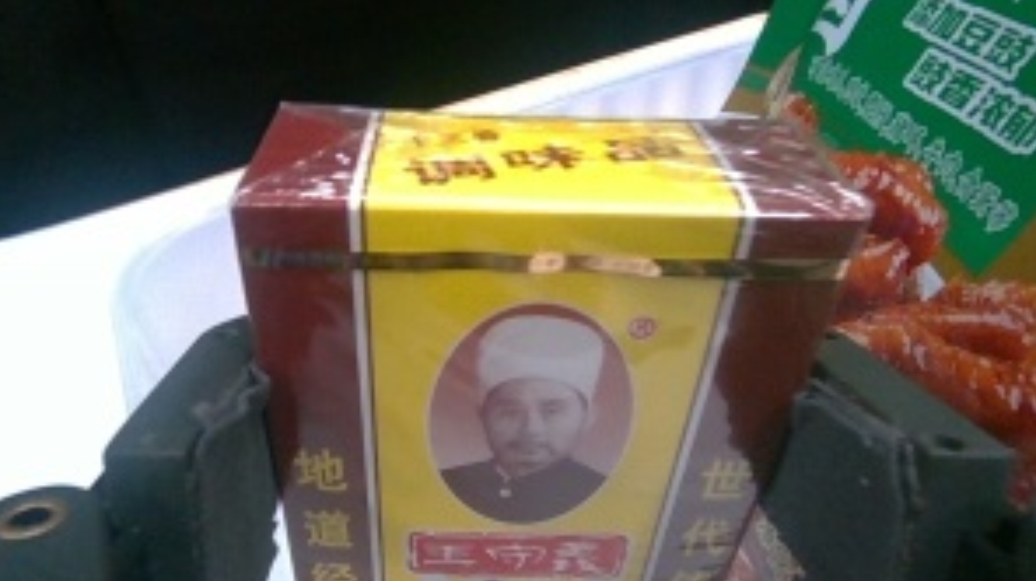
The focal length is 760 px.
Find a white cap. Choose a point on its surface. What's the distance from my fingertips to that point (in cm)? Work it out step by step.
Where the fingertips would meet: at (510, 365), depth ≈ 11.2 cm
White cap: at (537, 348), depth ≈ 7.1 cm
Ahead = object depth − fingertip depth = 7.1 − 11.2 = -4.1 cm
Right of the fingertips ≈ -0.1 cm
Down from the fingertips ≈ -0.4 cm
Distance = √(ahead² + right² + down²) = √((-4.1)² + (-0.1)² + (-0.4)²) = 4.1 cm
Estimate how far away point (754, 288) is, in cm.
6.6
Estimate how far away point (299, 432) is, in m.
0.08
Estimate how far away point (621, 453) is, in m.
0.08
